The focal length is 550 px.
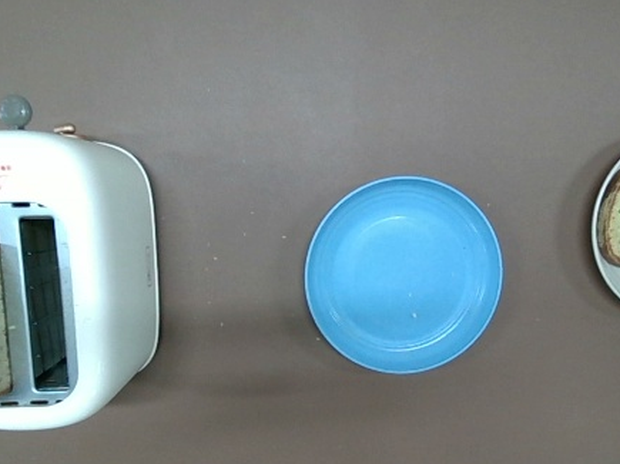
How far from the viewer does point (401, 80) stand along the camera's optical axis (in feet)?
1.831

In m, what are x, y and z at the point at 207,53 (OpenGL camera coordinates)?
(-0.099, 0.172, -0.550)

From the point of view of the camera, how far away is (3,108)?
16.58 inches

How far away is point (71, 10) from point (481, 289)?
0.483 m

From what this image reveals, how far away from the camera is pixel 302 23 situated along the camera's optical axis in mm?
551

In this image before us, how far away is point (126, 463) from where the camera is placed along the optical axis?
57.3 cm

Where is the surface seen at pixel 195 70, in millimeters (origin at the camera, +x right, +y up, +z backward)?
(-110, 156, -551)

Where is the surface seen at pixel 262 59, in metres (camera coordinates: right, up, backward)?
(-0.046, 0.167, -0.552)

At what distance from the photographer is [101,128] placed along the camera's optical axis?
21.68 inches

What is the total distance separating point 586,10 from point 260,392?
0.509 meters

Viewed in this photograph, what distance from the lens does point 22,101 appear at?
0.423m

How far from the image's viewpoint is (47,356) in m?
0.422

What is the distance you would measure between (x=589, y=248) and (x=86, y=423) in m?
0.562

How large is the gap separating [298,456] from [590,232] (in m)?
0.391

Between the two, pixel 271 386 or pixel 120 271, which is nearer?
pixel 120 271

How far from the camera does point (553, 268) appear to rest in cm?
57.6

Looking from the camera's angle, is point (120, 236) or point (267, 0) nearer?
point (120, 236)

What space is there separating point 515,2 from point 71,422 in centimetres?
55.2

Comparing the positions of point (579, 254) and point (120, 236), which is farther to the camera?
point (579, 254)

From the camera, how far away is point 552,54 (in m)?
0.562

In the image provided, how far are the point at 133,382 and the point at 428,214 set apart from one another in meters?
0.350
